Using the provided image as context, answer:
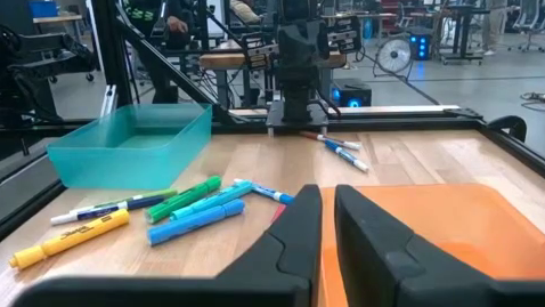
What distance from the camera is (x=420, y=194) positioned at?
38.6cm

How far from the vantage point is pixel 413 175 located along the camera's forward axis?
51.2cm

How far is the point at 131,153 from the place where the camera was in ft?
1.757

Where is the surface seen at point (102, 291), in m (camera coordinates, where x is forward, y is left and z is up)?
(0.036, 0.016, -0.013)

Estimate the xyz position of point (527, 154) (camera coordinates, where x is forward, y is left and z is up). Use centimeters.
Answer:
(52.6, -37.6, -0.2)

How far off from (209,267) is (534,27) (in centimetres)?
543.5

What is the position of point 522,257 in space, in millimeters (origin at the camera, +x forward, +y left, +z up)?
(322, -225, -93)

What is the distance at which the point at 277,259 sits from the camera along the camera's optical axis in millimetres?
64

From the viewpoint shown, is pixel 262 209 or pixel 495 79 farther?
pixel 495 79

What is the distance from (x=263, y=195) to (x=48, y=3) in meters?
4.603

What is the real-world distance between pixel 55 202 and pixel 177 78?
1.288 feet

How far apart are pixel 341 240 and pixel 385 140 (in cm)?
57.5

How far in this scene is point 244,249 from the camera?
387 mm

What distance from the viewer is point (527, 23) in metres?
4.358

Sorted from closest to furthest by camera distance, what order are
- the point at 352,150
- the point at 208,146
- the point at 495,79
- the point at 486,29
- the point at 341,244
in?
1. the point at 341,244
2. the point at 352,150
3. the point at 208,146
4. the point at 495,79
5. the point at 486,29

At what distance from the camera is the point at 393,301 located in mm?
61

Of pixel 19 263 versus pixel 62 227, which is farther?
pixel 62 227

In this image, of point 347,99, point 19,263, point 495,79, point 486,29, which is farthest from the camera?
point 486,29

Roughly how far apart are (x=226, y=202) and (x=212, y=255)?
101mm

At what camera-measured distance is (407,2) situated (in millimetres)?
4243

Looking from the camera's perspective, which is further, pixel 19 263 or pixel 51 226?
pixel 51 226

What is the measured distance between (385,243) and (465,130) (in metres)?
0.681

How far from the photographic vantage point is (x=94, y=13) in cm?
70.3
